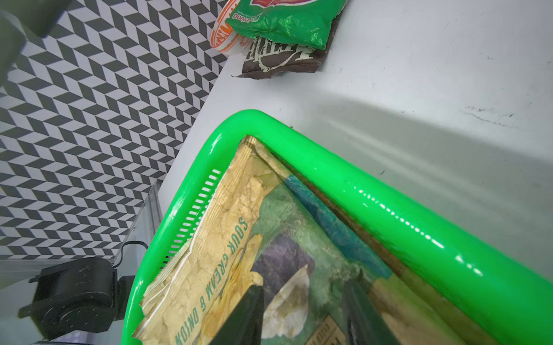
the green basket seen at (498,291) left/right from fingers: right 2.7 inches
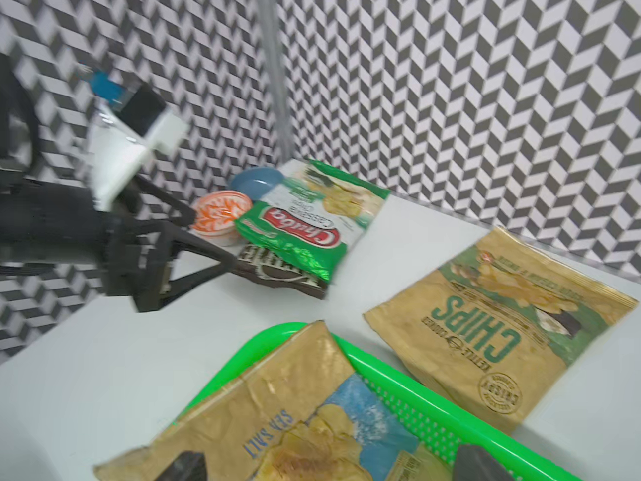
the brown bag seen at (491,326) left/right from fingers: right 9.7 inches
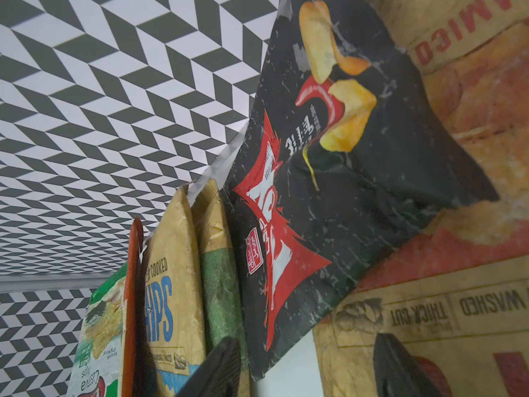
the tan kraft chips bag seen at (174,321) left/right from fingers: left 3.9 inches
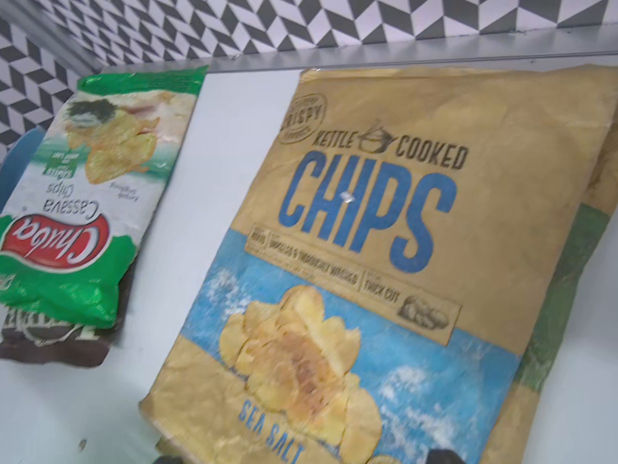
the tan kraft chips bag seen at (352,344) left/right from fingers: right 1.6 inches
